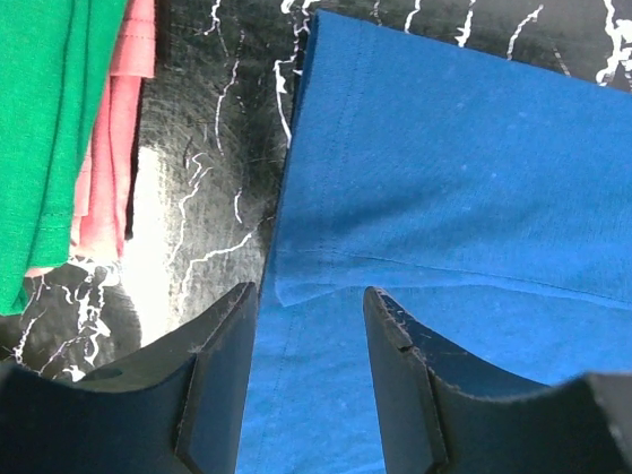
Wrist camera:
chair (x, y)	No chair in this image.
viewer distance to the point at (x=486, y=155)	22 cm.
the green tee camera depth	14 cm.
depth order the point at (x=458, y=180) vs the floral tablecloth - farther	Floral tablecloth not visible.
